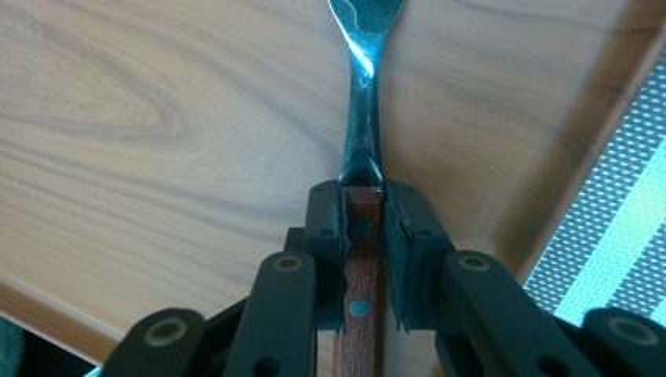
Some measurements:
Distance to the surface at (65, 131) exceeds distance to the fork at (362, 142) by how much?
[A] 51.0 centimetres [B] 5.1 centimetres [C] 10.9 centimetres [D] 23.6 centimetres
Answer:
[B] 5.1 centimetres
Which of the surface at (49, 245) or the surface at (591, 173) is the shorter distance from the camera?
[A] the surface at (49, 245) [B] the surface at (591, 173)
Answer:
[B] the surface at (591, 173)
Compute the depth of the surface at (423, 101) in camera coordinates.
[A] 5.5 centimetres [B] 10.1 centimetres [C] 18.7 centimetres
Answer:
[B] 10.1 centimetres
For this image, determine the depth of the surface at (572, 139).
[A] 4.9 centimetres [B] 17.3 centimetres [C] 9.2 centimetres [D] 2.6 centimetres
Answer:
[C] 9.2 centimetres
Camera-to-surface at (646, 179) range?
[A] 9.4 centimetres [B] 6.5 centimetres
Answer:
[A] 9.4 centimetres
